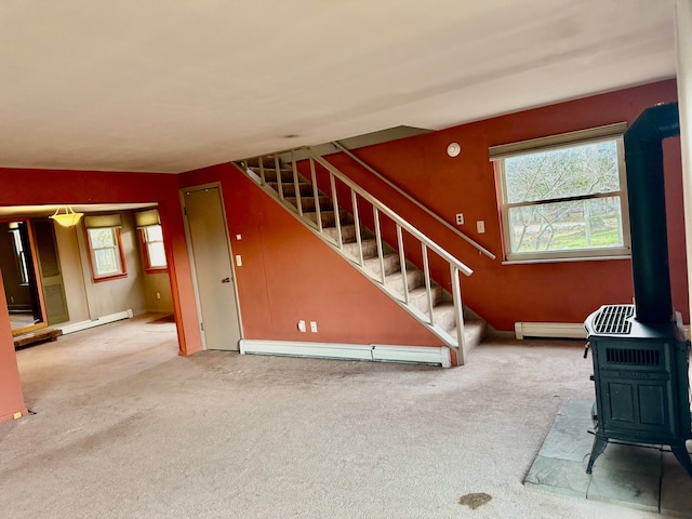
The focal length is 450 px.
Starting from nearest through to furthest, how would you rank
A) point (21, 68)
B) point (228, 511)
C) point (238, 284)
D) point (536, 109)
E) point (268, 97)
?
point (21, 68)
point (228, 511)
point (268, 97)
point (536, 109)
point (238, 284)

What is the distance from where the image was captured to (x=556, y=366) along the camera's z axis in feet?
12.4

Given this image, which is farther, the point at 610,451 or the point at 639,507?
the point at 610,451

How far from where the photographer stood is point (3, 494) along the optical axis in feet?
9.06

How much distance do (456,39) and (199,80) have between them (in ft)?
4.29

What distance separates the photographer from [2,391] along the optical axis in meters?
3.94

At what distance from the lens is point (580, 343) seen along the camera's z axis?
168 inches

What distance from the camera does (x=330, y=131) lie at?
412 cm

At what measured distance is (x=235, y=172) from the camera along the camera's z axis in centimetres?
521

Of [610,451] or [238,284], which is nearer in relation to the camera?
[610,451]

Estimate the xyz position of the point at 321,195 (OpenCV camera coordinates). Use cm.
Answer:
(-29, -78, 548)

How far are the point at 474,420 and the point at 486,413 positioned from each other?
0.41 ft

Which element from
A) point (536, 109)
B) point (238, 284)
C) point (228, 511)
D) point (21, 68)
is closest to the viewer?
point (21, 68)

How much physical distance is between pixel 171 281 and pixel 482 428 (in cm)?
412

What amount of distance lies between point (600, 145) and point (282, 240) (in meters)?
3.23

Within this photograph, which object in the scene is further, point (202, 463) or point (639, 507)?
point (202, 463)

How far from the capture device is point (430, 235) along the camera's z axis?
16.1 feet

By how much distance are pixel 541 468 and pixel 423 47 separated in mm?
2235

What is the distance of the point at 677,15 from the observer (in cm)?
167

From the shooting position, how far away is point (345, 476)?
2549 mm

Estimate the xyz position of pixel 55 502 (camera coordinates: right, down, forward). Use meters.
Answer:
(-1.67, 1.40, 2.62)

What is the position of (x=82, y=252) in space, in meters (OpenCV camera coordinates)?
(-4.86, -0.13, 8.38)

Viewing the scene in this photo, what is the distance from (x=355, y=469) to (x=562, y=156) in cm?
336
